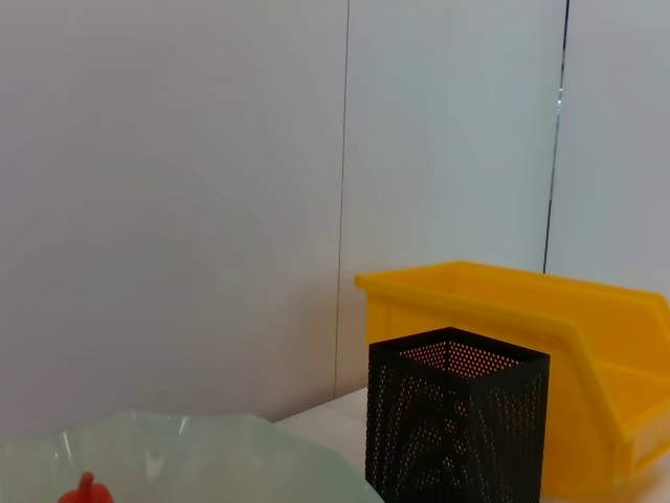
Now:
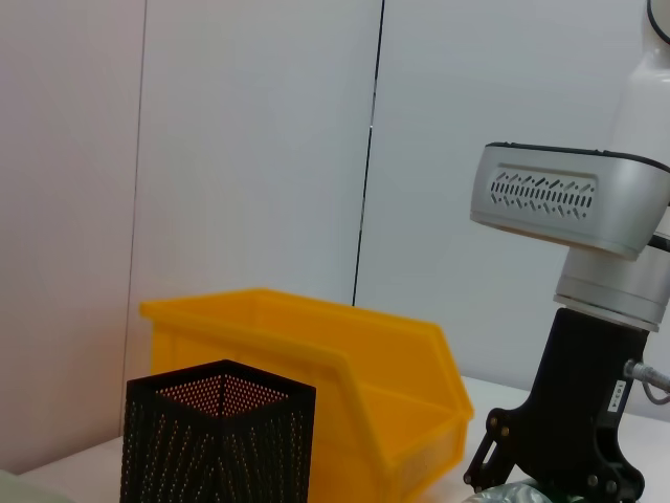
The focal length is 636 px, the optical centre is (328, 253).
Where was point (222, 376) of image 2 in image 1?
[447, 343]
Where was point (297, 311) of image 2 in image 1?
[500, 282]
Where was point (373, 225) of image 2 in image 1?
[563, 193]
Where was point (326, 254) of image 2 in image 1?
[514, 224]
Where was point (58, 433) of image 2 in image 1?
[285, 393]
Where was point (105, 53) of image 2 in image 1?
[316, 43]
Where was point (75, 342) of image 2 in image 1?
[297, 311]
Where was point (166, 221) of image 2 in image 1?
[369, 198]
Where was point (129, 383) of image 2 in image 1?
[372, 346]
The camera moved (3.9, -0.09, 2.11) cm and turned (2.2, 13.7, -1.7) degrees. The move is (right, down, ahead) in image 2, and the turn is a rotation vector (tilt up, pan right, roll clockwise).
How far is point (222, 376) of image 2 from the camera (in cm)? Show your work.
In image 1: (447, 343)
Lens distortion: small
Without the rotation = (447, 343) rotated by (-2.2, -13.7, 1.7) degrees = (291, 368)
Shift in x = 291 - 222 = 69 px
Pixels from centre = 291 - 328 = -37 px
Depth = (focal length * move right - pixels from centre * move ahead) / shift = (636 * 3.9 - (-37) * 2.11) / 69 = (2480.4 - (-78.07)) / 69 = 2558.47 / 69 = 37.1 cm
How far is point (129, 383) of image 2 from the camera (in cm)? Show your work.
In image 1: (372, 346)
Lens distortion: small
Without the rotation = (372, 346) rotated by (-2.2, -13.7, 1.7) degrees = (215, 372)
Shift in x = 215 - 129 = 86 px
Pixels from centre = 215 - 328 = -113 px
Depth = (focal length * move right - pixels from centre * move ahead) / shift = (636 * 3.9 - (-113) * 2.11) / 86 = (2480.4 - (-238.43)) / 86 = 2718.83 / 86 = 31.6 cm
